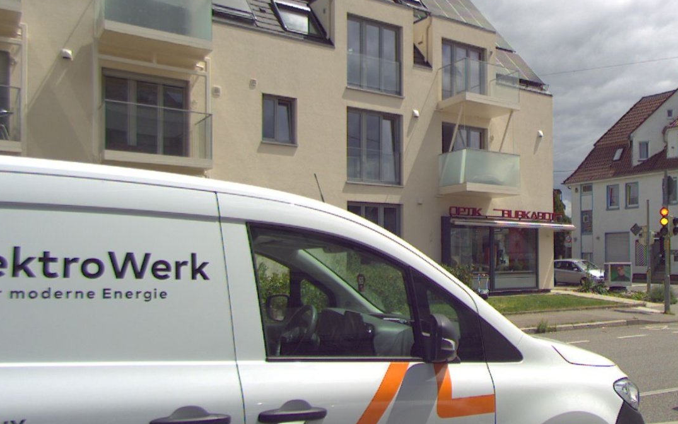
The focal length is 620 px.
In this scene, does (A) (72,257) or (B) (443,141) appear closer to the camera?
(A) (72,257)

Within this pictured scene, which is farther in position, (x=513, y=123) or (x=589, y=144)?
(x=589, y=144)

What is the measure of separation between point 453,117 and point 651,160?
26941mm

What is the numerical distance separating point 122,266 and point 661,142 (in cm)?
4630

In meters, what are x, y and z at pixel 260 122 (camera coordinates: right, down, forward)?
(-2.54, -2.87, 21.88)

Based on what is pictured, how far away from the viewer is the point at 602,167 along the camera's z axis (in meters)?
44.5

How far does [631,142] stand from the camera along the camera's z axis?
42.6 metres

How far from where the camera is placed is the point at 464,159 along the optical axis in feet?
63.7

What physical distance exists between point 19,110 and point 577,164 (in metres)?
41.3

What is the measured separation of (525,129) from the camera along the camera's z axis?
22.6 m

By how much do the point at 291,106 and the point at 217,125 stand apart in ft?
7.60

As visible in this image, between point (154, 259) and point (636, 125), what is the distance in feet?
152

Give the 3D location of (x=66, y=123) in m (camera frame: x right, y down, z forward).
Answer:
(-6.19, -1.92, 15.66)

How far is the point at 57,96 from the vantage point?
1562 centimetres

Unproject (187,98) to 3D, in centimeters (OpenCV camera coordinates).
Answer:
(-379, -277, 1693)

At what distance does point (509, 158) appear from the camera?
20.4 m

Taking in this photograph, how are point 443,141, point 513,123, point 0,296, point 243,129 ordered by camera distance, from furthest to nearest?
point 443,141, point 513,123, point 243,129, point 0,296

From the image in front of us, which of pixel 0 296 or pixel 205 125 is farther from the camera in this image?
pixel 205 125

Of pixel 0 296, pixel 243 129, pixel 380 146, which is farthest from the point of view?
pixel 380 146

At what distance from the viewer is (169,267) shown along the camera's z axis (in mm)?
2232

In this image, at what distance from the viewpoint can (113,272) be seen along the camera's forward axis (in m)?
2.17

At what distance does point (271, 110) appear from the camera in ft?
59.9

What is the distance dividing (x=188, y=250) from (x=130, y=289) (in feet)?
0.75
